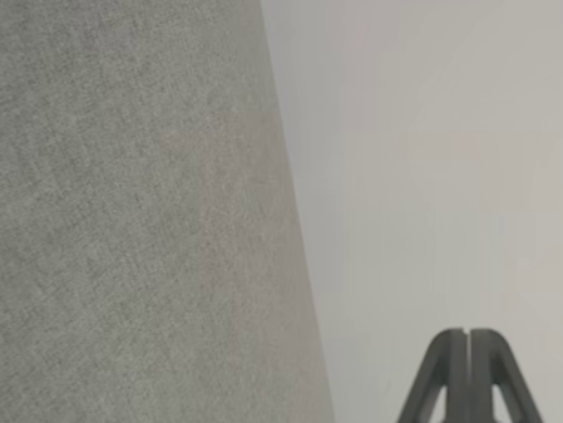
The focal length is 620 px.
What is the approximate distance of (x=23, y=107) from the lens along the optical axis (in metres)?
0.21

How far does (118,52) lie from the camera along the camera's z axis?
0.821 ft

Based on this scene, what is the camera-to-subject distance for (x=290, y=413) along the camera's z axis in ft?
1.33

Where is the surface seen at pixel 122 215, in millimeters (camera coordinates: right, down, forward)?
(-54, 2, 245)

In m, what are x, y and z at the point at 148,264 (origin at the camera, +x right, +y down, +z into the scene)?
(-0.048, 0.020, 0.257)

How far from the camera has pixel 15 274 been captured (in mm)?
200

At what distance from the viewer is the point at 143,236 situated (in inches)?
10.05

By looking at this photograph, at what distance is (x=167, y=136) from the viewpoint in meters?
0.28

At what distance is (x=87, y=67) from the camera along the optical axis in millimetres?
233

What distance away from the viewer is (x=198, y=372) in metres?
0.29

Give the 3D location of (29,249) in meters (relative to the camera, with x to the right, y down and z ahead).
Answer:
(-0.070, 0.011, 0.205)

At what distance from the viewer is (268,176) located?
1.278 feet
